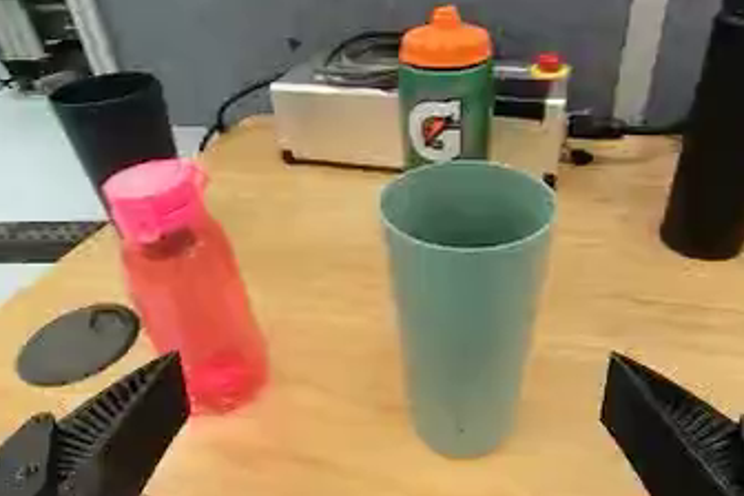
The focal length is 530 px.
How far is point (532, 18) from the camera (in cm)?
69.3
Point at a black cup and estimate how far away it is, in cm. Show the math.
Location: (114, 114)
Endpoints: (71, 145), (163, 101)
Size in pixels = √((163 - 71)² + (145 - 101)²) = 102 px
Actual size ≈ 8.3 cm
Distance from the camera = focal length × actual size / size in pixels = 530 × 8.3 / 102 = 43.1 cm
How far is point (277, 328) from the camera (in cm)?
42.9
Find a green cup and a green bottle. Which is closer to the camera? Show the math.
Green cup: pixel (468, 222), depth ≈ 30.8 cm
Green bottle: pixel (448, 58), depth ≈ 37.7 cm
Compare the depths: 30.8 < 37.7
Closer to the camera: green cup
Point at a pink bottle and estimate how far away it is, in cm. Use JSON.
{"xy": [182, 269], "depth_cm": 30.3}
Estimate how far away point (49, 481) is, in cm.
11.4
